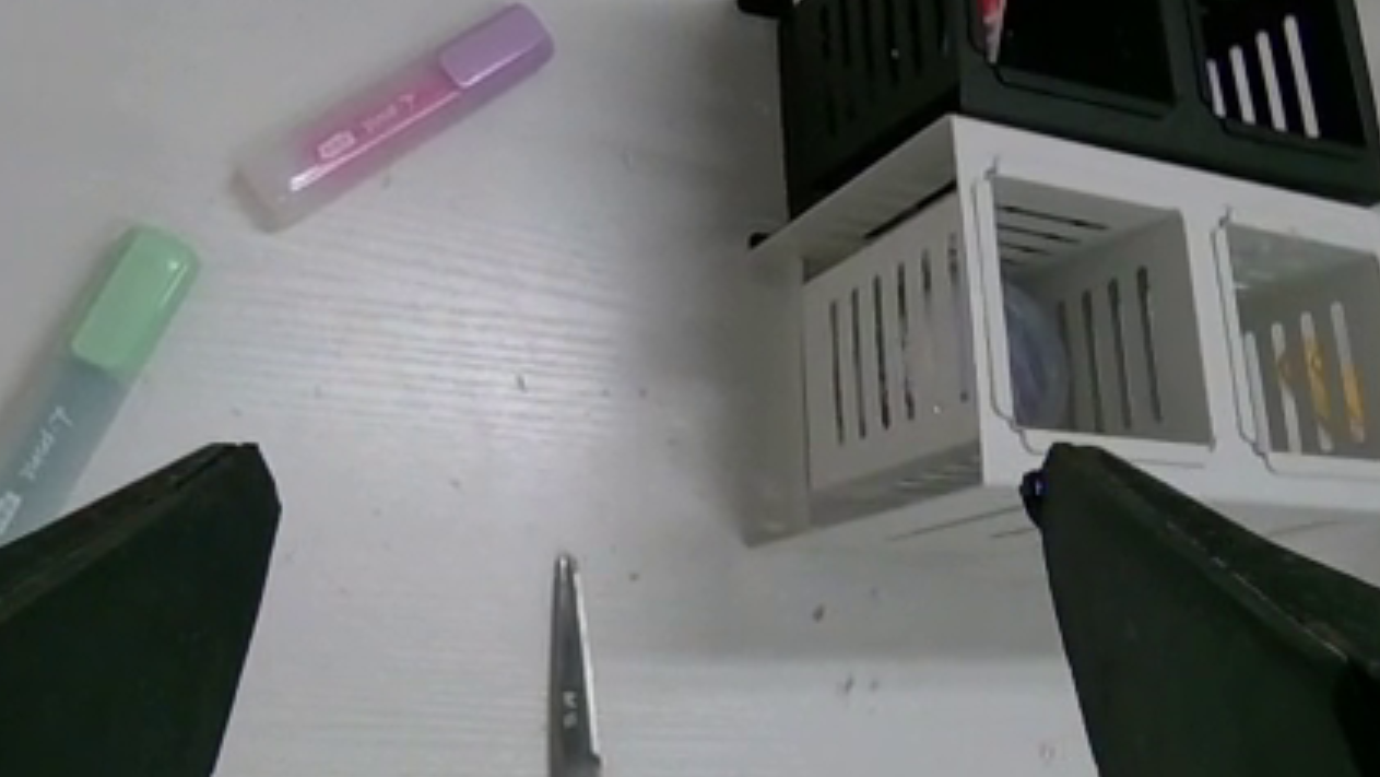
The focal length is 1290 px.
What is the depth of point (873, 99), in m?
0.427
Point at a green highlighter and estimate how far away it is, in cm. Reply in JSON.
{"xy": [27, 467], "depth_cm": 33.7}
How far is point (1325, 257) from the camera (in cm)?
42.9
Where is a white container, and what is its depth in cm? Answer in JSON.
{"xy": [1230, 313], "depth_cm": 38.9}
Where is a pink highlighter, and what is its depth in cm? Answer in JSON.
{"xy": [335, 149], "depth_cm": 39.9}
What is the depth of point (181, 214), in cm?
38.5
